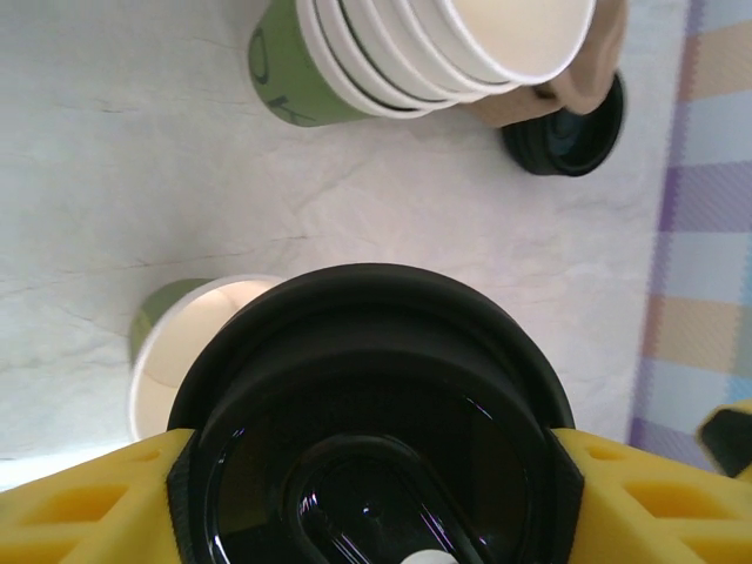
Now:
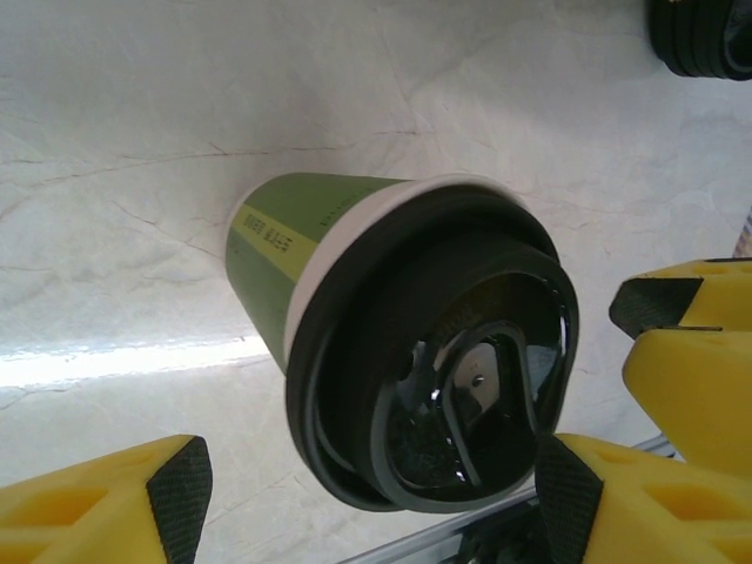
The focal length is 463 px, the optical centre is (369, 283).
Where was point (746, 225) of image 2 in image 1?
[647, 288]
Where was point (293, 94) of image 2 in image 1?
[199, 218]
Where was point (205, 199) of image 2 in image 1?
[131, 299]
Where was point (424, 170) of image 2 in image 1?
[318, 265]
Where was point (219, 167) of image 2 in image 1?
[142, 275]
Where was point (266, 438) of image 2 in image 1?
hidden
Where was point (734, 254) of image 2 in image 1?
[644, 314]
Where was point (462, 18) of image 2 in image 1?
[334, 153]
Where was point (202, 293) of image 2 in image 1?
[131, 372]
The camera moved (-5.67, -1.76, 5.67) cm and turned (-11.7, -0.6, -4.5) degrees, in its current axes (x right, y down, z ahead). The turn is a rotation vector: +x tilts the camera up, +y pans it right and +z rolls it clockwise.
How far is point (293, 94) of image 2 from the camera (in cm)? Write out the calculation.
Same point in image 1: (199, 218)
Lens distortion: small
Without the rotation = (199, 218) rotated by (11.7, 0.6, 4.5) degrees = (205, 104)
Parallax in x = 205 - 293 = -88 px
Pixels from centre = 205 - 369 = -164 px
Depth = (focal length * move right - pixels from centre * move ahead) / parallax = (463 * (-5.67) - (-164) * 5.67) / (-88) = (-2625.21 - (-929.88)) / (-88) = -1695.33 / (-88) = 19.3 cm
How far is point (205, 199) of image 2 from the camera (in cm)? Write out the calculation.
Same point in image 1: (131, 299)
Lens distortion: small
Without the rotation = (131, 299) rotated by (11.7, 0.6, 4.5) degrees = (136, 185)
Parallax in x = 136 - 205 = -69 px
Pixels from centre = 136 - 369 = -233 px
Depth = (focal length * move right - pixels from centre * move ahead) / parallax = (463 * (-5.67) - (-233) * 5.67) / (-69) = (-2625.21 - (-1321.11)) / (-69) = -1304.1 / (-69) = 18.9 cm
